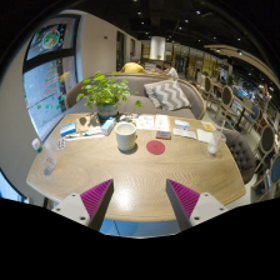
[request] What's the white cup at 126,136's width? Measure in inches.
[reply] Something like 3.4 in.
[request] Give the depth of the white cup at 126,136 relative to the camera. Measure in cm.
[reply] The camera is 41.6 cm from the white cup at 126,136.
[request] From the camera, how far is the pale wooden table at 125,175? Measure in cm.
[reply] About 39.1 cm.
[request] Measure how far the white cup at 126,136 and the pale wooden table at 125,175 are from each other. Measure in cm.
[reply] They're about 14.7 cm apart.
